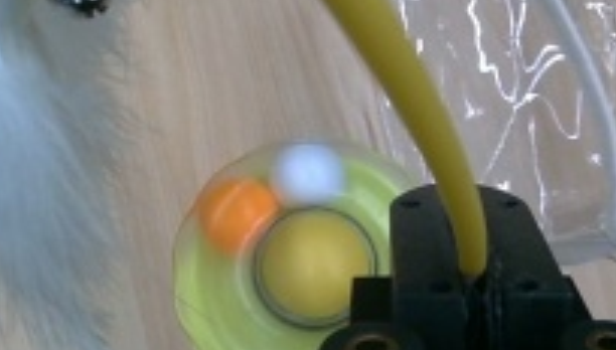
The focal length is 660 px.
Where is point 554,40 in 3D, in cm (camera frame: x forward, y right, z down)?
(45.4, 17.7, -9.7)

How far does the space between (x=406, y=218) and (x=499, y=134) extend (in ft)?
1.149

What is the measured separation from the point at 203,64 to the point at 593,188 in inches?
10.87

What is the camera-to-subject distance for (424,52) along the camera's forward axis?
0.438m

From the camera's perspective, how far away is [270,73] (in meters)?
0.421

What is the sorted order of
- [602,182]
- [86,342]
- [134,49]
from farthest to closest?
[602,182] → [134,49] → [86,342]

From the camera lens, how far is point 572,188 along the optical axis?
1.442 ft

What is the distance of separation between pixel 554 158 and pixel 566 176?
0.015 metres

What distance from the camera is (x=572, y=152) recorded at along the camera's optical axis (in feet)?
1.455

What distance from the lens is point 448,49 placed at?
1.448 ft

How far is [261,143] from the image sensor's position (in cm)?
41.3

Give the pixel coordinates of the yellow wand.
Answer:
[366,25]

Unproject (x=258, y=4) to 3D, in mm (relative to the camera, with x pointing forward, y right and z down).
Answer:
(427, -30, -108)

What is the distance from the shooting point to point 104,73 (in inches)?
15.95

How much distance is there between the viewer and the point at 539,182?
0.436 metres

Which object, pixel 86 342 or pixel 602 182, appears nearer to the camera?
pixel 86 342

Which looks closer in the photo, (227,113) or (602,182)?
(227,113)

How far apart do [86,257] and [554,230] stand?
29.6 cm
